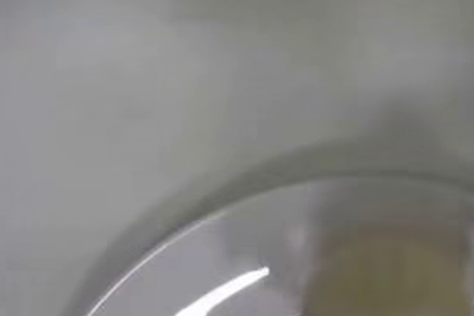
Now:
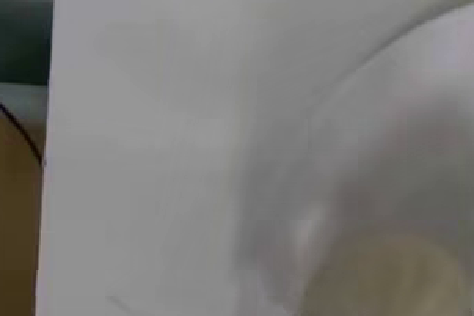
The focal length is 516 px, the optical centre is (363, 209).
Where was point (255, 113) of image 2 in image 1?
[36, 315]
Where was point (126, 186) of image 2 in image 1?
out of view
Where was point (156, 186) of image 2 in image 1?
out of view
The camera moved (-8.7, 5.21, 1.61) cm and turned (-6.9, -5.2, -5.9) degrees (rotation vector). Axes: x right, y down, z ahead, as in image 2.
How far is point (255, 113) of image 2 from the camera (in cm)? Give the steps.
In image 1: (36, 315)
Lens distortion: small
Without the rotation = (36, 315) rotated by (6.9, 5.2, 5.9) degrees = (97, 218)
Disparity in x = 97 - 255 = -158 px
Pixels from centre = 97 - 363 = -266 px
Depth = (focal length * move right - pixels from centre * move ahead) / disparity = (516 * (-8.7) - (-266) * 1.61) / (-158) = (-4489.2 - (-428.26)) / (-158) = -4060.94 / (-158) = 25.7 cm
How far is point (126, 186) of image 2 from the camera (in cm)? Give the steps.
In image 1: out of view, so can't triangulate
Depth by eye: about 25.7 cm
